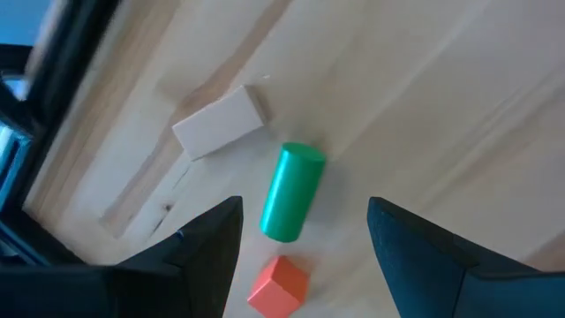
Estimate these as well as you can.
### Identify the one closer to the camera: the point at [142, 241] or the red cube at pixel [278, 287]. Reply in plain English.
That's the red cube at pixel [278, 287].

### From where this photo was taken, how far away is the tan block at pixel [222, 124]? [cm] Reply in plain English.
I'd estimate 19.2 cm.

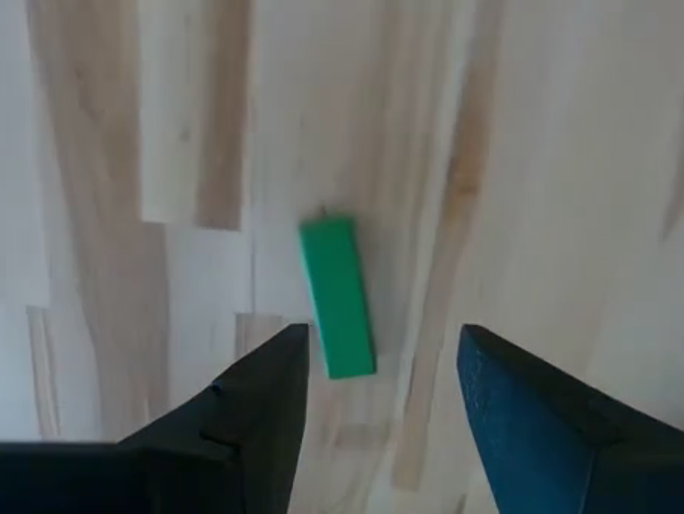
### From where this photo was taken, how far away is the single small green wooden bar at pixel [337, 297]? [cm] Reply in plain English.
I'd estimate 22.4 cm.

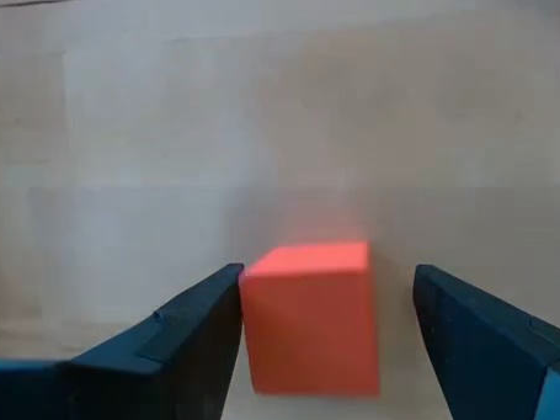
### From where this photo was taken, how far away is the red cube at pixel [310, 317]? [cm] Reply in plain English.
I'd estimate 9.2 cm.

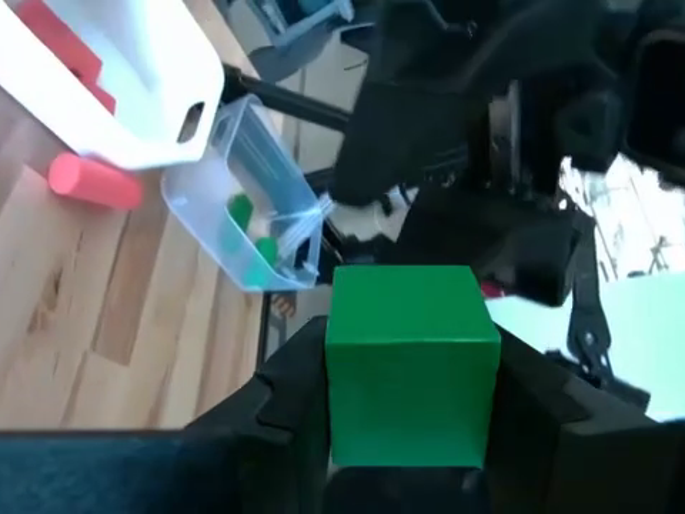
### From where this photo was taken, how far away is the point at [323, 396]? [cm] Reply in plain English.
I'd estimate 8.4 cm.

